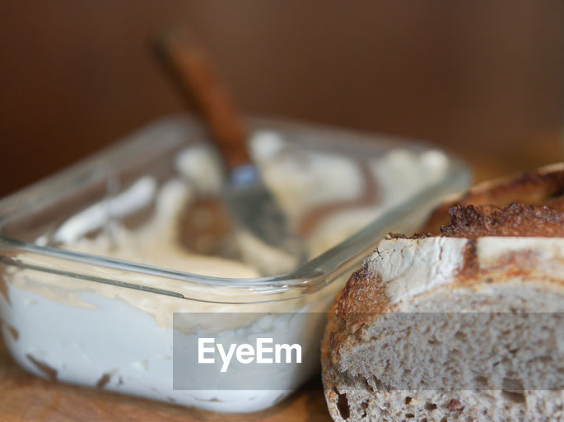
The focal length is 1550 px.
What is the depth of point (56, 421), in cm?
53.2
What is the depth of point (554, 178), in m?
0.554
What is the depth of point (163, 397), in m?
0.541
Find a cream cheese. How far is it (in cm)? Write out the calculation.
Position in the image: (146, 317)
Edges: (11, 352), (447, 159)
Apparent size = sqrt((447 - 11)**2 + (352 - 159)**2) = 477 px
Actual size ~ 17.1 cm
Depth = focal length * actual size / apparent size = 1550 * 17.1 / 477 = 55.6 cm
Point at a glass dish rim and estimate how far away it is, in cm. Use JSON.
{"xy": [164, 277], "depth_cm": 51.3}
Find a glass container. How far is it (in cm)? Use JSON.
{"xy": [173, 293], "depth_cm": 51.7}
